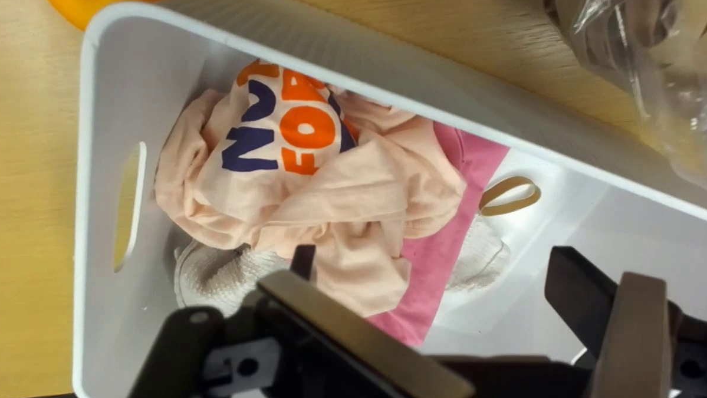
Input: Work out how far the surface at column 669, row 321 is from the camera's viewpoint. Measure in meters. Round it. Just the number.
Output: 0.10
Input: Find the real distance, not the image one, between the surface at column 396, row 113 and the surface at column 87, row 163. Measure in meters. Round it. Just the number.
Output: 0.17
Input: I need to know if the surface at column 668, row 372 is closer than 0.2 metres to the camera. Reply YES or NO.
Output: YES
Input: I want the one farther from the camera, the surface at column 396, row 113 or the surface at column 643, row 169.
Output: surface at column 396, row 113
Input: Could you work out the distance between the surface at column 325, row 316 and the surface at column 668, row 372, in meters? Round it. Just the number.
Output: 0.07
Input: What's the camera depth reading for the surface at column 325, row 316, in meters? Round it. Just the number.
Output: 0.10
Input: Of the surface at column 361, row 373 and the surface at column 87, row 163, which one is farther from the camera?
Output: surface at column 87, row 163
